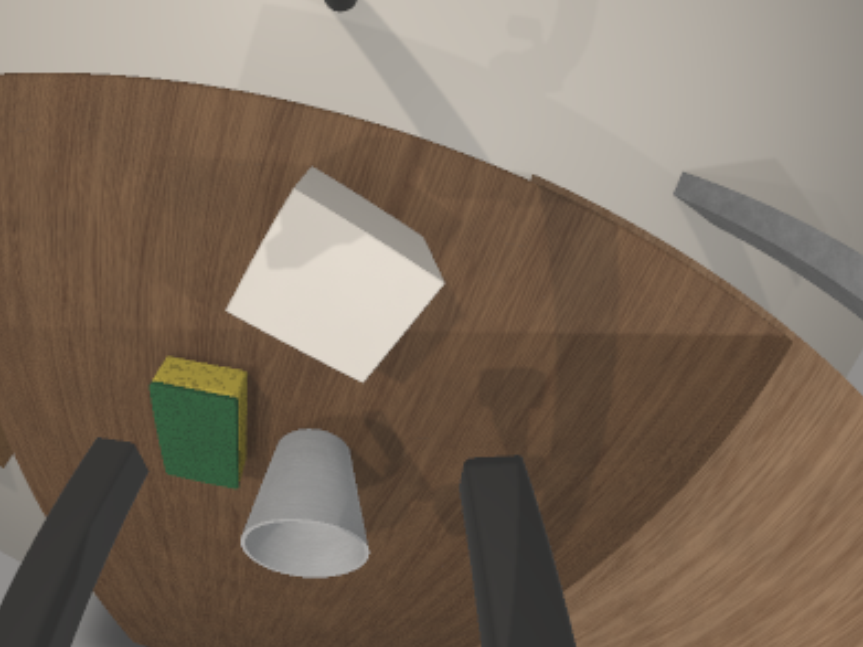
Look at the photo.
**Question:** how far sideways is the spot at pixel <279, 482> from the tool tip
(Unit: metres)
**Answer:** Looks like 0.050 metres left.

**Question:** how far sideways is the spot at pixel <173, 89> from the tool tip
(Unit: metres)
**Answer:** Looks like 0.099 metres left.

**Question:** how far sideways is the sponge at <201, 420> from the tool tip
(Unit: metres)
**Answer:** Looks like 0.105 metres left.

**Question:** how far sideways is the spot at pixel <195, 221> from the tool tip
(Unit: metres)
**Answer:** Looks like 0.094 metres left.

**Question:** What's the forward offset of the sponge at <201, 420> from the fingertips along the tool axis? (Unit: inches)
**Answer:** 5.2 inches in the pointing direction.

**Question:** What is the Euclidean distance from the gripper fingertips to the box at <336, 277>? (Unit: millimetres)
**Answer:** Around 104 millimetres, I'd say.

